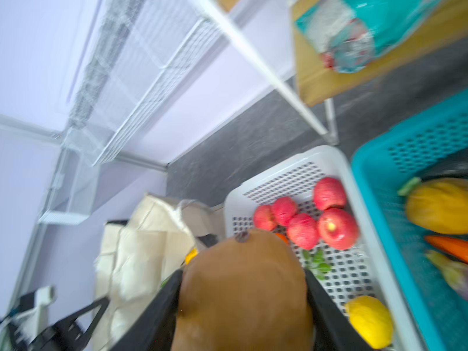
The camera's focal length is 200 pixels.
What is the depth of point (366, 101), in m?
0.390
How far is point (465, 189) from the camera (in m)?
0.236
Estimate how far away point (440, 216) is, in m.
0.241
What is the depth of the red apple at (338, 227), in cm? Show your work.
Actual span ≈ 5.9 cm
Edge pixels: (327, 243), (349, 213)
Span in pixels = √((349 − 327)² + (243 − 213)²) = 37 px
Depth = focal length × actual span / span in pixels = 200 × 5.9 / 37 = 31.9 cm
